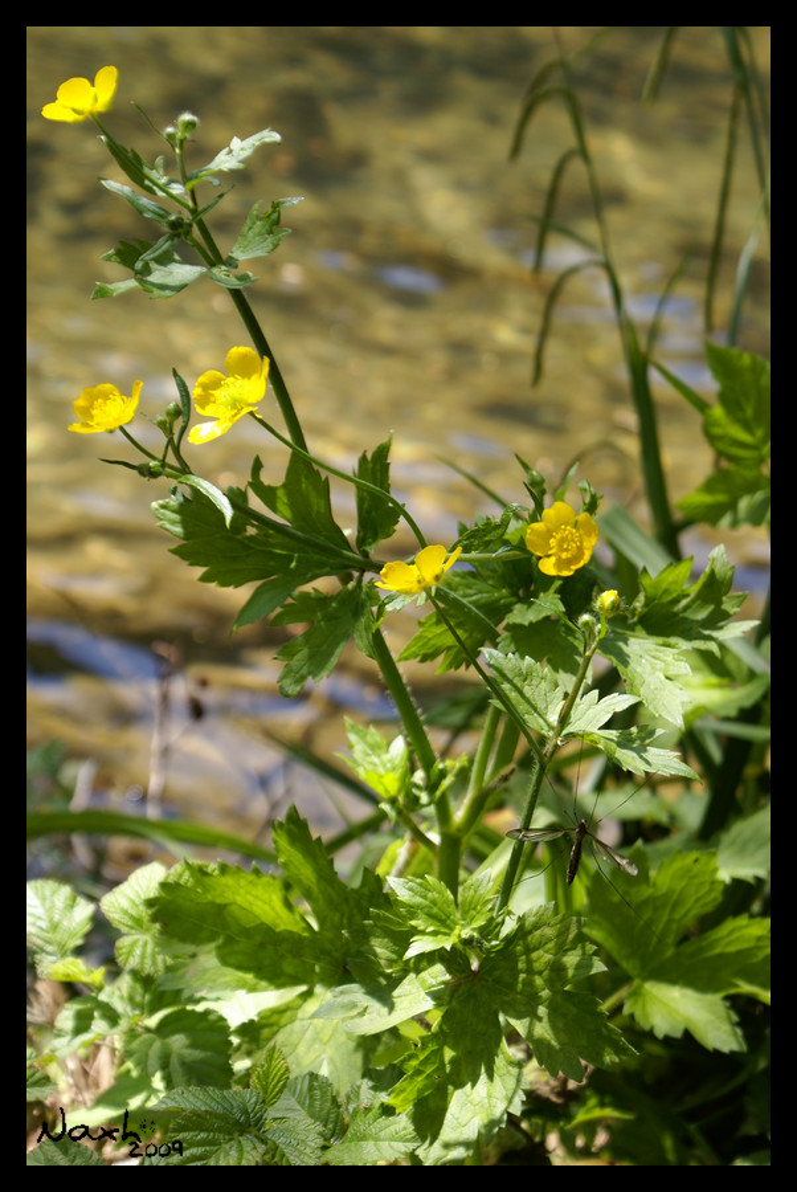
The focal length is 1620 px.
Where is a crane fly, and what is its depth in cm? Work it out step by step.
Position in the image: (576, 846)
Endpoints: (513, 828), (638, 870)
Size in pixels = √((638 - 513)² + (870 - 828)²) = 132 px
Actual size ≈ 3.7 cm
Distance = focal length · actual size / size in pixels = 1620 · 3.7 / 132 = 45.4 cm
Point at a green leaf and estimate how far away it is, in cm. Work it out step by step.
Position in the image: (552, 995)
Endpoints: (520, 919), (583, 1076)
Size in pixels = √((583 - 520)² + (1076 - 919)²) = 169 px
Actual size ≈ 4.9 cm
Distance = focal length · actual size / size in pixels = 1620 · 4.9 / 169 = 47.0 cm
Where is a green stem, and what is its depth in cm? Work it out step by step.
Position in the image: (543, 768)
Endpoints: (498, 903), (596, 625)
Size in pixels = √((596 - 498)² + (903 - 625)²) = 295 px
Actual size ≈ 8.3 cm
Distance = focal length · actual size / size in pixels = 1620 · 8.3 / 295 = 45.6 cm
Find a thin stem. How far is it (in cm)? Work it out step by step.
Position in the image: (258, 346)
Endpoints: (192, 192), (306, 449)
Size in pixels = √((306 - 192)² + (449 - 192)²) = 281 px
Actual size ≈ 8.3 cm
Distance = focal length · actual size / size in pixels = 1620 · 8.3 / 281 = 47.9 cm
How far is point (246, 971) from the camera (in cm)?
52.3
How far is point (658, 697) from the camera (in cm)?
48.1
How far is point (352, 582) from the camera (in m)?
0.508
